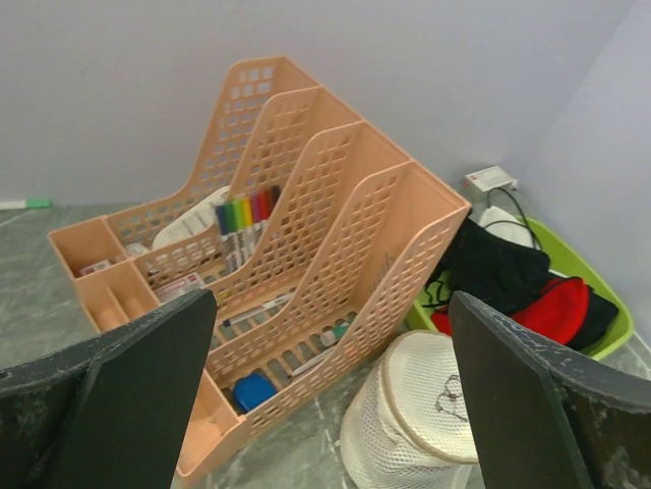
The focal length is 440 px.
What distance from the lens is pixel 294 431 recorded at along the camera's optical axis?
1.726 feet

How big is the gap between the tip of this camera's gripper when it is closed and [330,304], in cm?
45.3

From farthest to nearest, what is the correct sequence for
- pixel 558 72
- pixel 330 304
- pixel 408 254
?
1. pixel 558 72
2. pixel 330 304
3. pixel 408 254

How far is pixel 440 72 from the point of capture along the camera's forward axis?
74.5 cm

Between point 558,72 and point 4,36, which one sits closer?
point 4,36

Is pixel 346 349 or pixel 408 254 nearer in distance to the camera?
pixel 408 254

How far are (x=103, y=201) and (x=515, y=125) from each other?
0.80 m

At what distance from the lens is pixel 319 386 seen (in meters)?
0.55

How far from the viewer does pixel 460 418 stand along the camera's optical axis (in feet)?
1.52

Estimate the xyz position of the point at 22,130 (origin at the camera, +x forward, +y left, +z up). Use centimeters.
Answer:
(60.1, 40.2, 15.1)

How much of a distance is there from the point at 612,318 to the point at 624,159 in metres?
0.33

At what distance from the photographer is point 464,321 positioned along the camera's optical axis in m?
0.13

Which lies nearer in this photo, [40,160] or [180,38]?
[180,38]

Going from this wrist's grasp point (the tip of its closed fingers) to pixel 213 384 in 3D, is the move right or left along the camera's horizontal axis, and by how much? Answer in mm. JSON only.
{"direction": "left", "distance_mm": 116}

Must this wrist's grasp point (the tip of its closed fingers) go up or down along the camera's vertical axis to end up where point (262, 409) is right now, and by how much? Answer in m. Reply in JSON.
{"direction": "down", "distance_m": 0.152}

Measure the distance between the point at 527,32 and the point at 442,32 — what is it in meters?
0.17

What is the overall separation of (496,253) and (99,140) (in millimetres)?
627

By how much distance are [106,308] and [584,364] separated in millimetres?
561

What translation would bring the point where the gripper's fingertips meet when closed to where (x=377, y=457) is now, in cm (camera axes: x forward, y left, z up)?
(28.4, -5.1, -19.4)

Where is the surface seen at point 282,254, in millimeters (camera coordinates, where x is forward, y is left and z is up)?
(590, 57, -13)

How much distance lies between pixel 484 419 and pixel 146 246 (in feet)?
1.98

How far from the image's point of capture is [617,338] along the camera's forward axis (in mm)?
632

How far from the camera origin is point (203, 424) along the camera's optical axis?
19.70 inches

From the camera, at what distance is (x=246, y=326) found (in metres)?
0.60

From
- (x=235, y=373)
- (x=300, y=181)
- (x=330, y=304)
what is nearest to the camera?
(x=300, y=181)

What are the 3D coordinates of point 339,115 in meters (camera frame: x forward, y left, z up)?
(0.535, -0.017, 0.156)

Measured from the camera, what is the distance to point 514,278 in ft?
2.13
